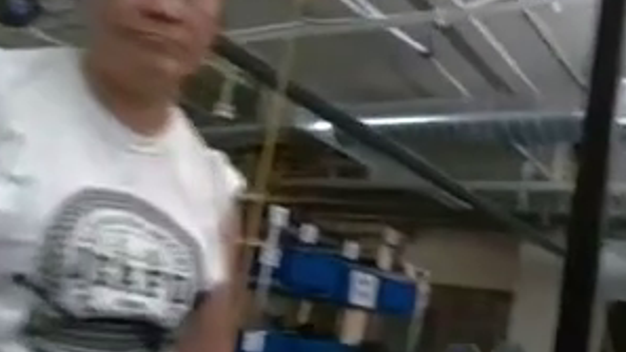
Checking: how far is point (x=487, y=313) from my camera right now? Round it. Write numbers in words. Four hundred eighty-five centimetres
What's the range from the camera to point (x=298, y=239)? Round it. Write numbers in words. Four hundred twenty-four centimetres
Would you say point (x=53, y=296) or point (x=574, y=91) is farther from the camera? Point (x=574, y=91)
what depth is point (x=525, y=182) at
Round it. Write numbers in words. Five hundred twenty-six centimetres
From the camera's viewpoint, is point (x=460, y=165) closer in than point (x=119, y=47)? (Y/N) N
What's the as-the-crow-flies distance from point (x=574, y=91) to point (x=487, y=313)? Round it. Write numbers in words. One hundred seventy centimetres
